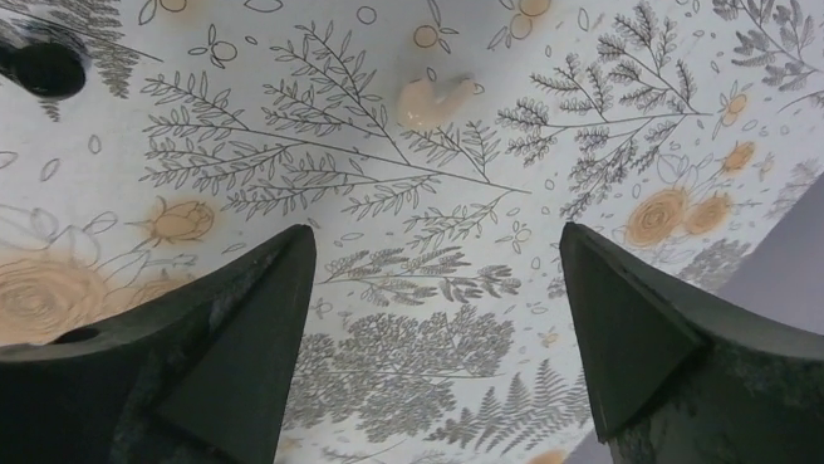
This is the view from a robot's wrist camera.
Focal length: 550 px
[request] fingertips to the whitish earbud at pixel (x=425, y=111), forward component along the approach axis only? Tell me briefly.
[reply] 6.4 centimeters.
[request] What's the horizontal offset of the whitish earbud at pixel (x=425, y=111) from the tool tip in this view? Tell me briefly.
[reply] From here, 0.5 centimeters to the left.
